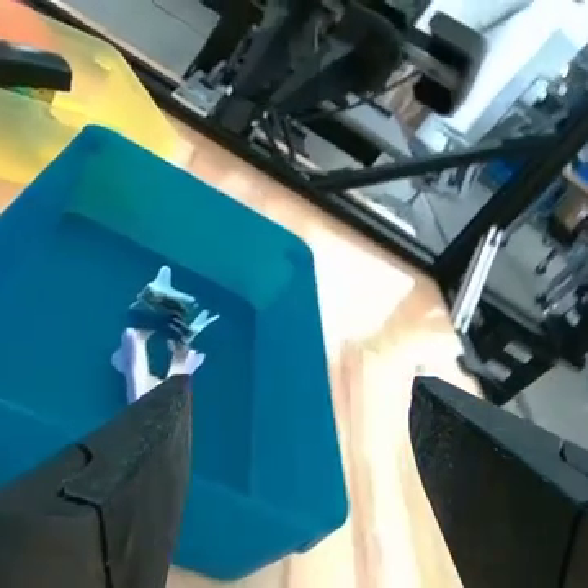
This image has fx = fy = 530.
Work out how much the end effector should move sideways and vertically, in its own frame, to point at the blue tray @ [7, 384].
The sideways and vertical offset from the gripper's axis to the blue tray @ [7, 384] is 12.7 cm to the left and 7.0 cm down.
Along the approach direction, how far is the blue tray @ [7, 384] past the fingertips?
Counting only the direction the gripper points, the blue tray @ [7, 384] is ahead of the jaw tips by 12.7 cm.
